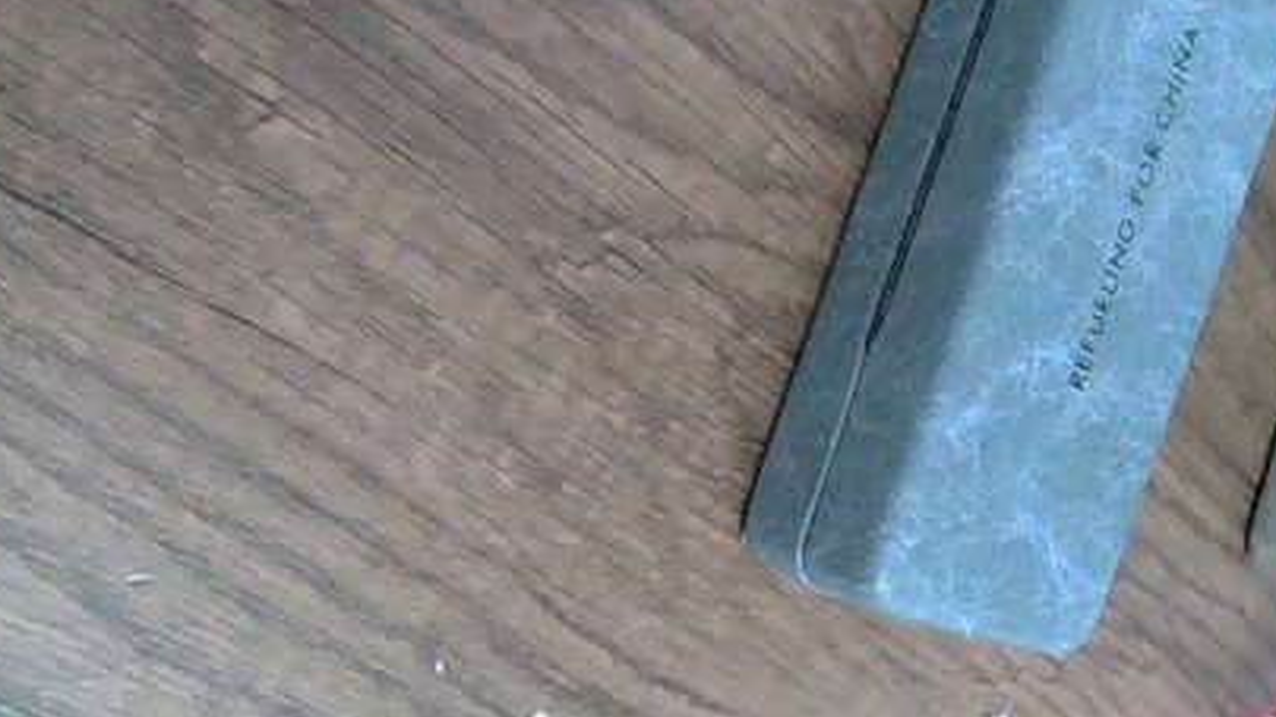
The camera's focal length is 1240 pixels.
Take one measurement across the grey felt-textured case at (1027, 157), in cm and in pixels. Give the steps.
Actual span ≈ 6.9 cm
Edge pixels: (891, 109), (1230, 230)
Span in pixels = √((1230 − 891)² + (230 − 109)²) = 360 px
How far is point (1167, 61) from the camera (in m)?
0.213
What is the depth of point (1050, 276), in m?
0.209
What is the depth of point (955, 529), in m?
0.210
